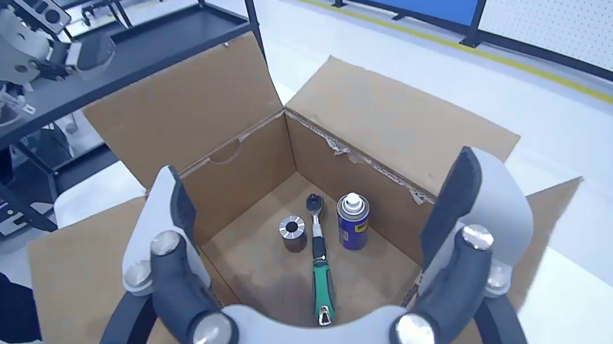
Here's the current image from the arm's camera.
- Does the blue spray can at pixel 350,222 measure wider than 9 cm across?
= No.
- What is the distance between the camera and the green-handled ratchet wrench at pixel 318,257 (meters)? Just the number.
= 0.39
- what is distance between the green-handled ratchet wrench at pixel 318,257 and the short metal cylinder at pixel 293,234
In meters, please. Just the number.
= 0.05
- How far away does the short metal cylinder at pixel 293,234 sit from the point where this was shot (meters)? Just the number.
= 0.39
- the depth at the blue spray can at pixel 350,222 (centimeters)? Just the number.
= 35
